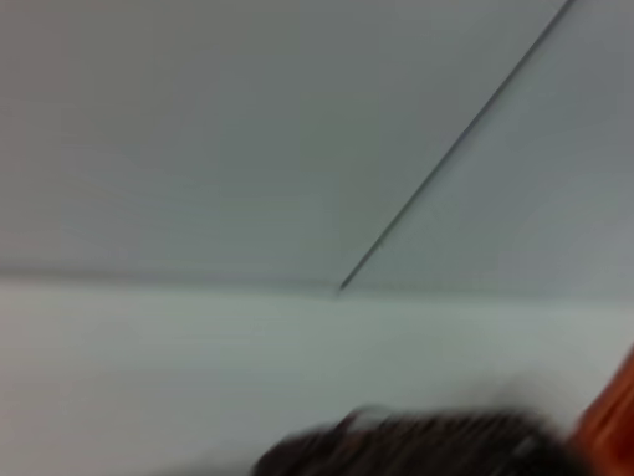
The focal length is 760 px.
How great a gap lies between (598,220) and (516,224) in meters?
0.088

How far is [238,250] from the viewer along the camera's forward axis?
47.7 centimetres

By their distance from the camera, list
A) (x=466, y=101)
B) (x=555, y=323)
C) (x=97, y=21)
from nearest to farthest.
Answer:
(x=97, y=21)
(x=466, y=101)
(x=555, y=323)

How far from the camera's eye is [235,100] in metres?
0.389

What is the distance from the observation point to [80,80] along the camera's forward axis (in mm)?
351

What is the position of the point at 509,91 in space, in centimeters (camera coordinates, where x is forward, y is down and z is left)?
(45.2, -8.7, -11.3)

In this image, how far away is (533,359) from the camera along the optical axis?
618 millimetres

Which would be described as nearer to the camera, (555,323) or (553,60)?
(553,60)

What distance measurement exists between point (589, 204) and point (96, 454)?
1.335 feet

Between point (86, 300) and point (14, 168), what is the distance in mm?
96

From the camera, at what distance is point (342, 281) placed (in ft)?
1.790

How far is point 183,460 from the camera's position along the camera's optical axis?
0.390 meters

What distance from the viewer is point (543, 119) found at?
1.592 ft

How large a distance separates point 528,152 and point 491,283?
0.158 metres

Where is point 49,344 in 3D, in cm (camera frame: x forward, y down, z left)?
(40.0, 5.7, 14.2)

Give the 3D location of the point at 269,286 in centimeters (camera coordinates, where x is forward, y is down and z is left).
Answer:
(51.8, 3.3, 3.3)

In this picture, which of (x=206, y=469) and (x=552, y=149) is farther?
(x=552, y=149)

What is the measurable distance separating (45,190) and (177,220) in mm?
78

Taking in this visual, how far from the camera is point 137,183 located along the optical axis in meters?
0.408

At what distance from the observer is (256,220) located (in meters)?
0.462

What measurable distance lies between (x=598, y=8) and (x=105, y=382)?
1.111ft

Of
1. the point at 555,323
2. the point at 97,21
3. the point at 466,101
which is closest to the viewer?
the point at 97,21

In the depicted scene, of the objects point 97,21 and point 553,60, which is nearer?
point 97,21
